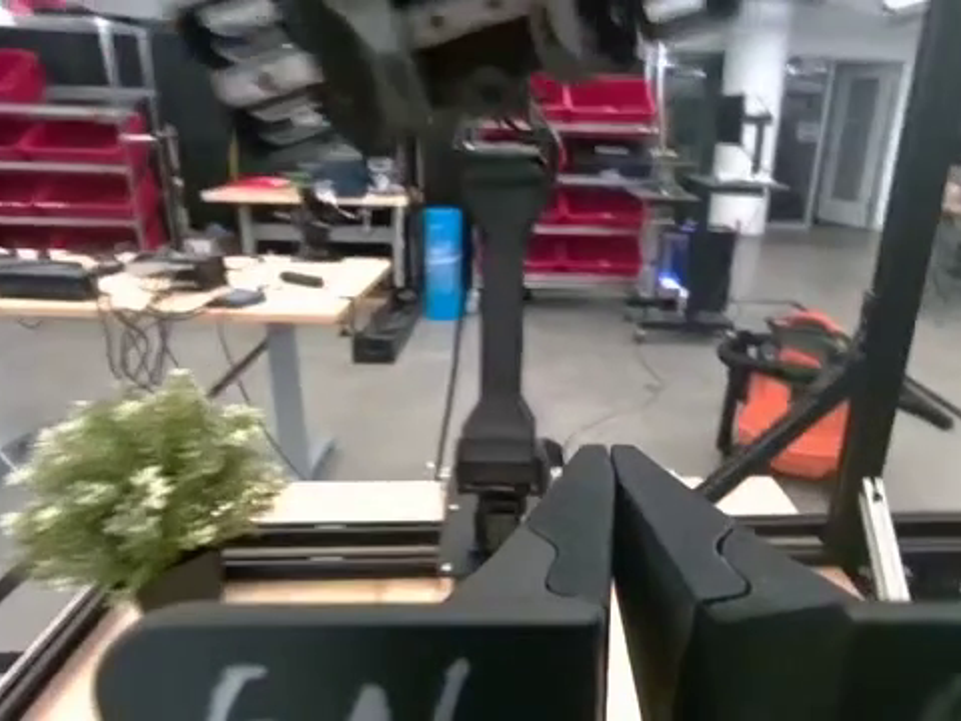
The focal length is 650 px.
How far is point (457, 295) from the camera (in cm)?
426.8
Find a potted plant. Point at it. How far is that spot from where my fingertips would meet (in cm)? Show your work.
Where the fingertips would meet: at (612, 479), depth ≈ 11.0 cm
Potted plant: at (153, 477), depth ≈ 48.8 cm
Ahead = object depth − fingertip depth = 48.8 − 11.0 = 37.8 cm
Right of the fingertips ≈ -31.3 cm
Down from the fingertips ≈ 6.5 cm
Straight-line distance = √(ahead² + right² + down²) = √(37.8² + (-31.3)² + 6.5²) = 49.5 cm
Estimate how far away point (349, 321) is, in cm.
188.0
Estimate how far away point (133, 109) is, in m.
3.799
